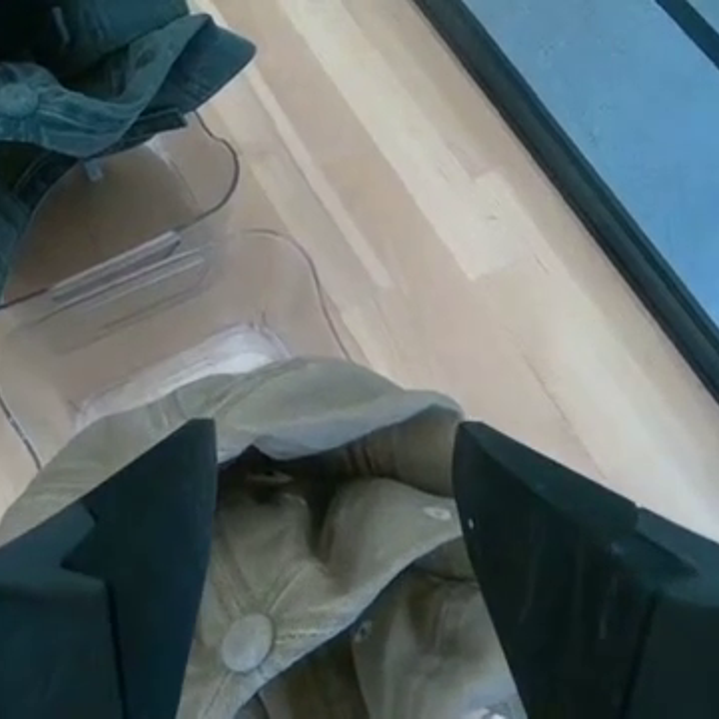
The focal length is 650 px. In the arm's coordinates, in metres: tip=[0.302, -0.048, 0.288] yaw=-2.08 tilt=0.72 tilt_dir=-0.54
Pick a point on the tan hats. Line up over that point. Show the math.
Tan hats: pixel (296, 598)
Where the gripper would land: (303, 531)
Error right in the image ≈ -0.003 m
Error up in the image ≈ -0.020 m
Image right, in the arm's axes = (cos(yaw), sin(yaw)) = (cos(-2.08), sin(-2.08)) = (-0.487, -0.873)
Image up, in the arm's axes = (-sin(yaw), cos(yaw)) = (0.873, -0.487)
Move = error right × image right + error up × image up = -0.003 × (-0.487, -0.873) + (-0.020) × (0.873, -0.487) = (-0.016, 0.012) m
New position = tip + move = (0.302, -0.048) + (-0.016, 0.012) = (0.286, -0.036) m
Distance to move = √((-0.016)² + 0.012²) = 0.02000 m
Lined up already (within 0.02 m)? 0.02000 ≥ 0.02, so no
